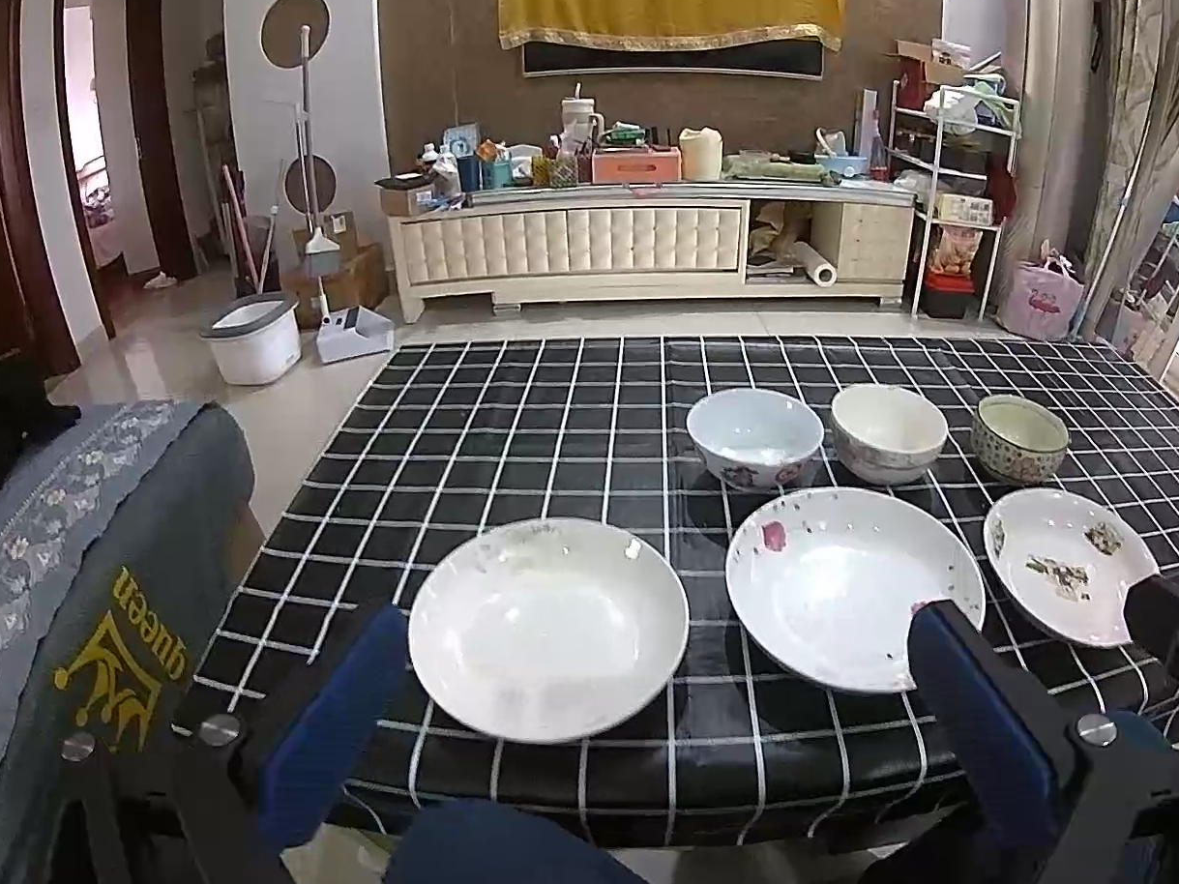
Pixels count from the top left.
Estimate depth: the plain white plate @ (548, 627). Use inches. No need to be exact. 14
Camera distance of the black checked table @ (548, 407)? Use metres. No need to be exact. 0.59
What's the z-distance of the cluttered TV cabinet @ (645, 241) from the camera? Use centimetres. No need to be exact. 172
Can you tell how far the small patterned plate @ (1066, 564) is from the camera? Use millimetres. 386
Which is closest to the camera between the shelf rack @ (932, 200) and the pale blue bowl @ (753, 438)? pale blue bowl
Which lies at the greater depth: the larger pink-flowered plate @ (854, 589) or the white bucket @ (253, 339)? white bucket
